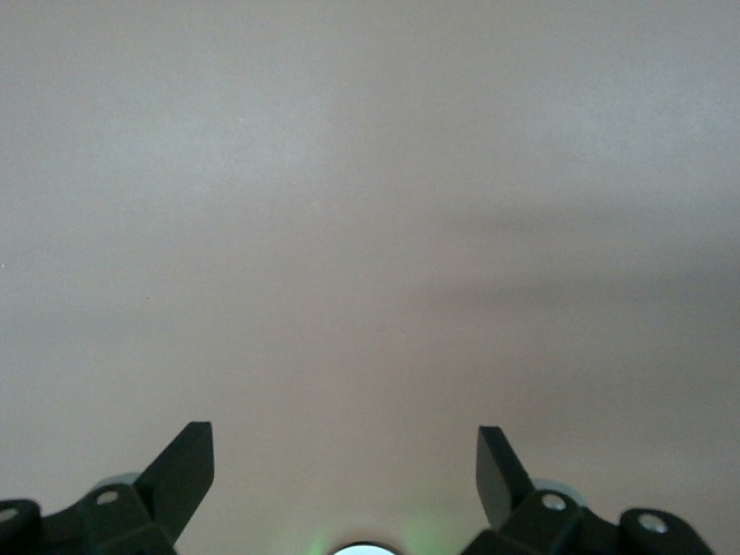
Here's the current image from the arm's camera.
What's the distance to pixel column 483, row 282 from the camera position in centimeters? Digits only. 59
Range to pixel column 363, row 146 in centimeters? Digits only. 56
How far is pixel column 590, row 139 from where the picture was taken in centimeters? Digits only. 55
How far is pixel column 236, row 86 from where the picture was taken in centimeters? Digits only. 54
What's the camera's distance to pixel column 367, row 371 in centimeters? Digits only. 62
